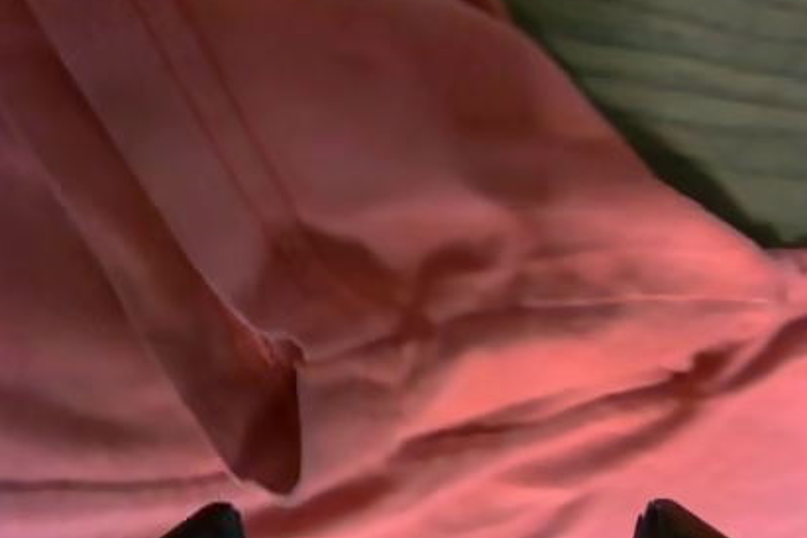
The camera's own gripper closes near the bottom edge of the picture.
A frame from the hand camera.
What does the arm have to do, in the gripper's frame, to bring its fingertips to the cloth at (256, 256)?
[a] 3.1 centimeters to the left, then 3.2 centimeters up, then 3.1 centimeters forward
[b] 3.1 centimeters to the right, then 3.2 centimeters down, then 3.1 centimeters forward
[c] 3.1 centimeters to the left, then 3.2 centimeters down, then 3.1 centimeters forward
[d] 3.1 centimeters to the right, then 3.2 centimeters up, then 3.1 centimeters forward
a
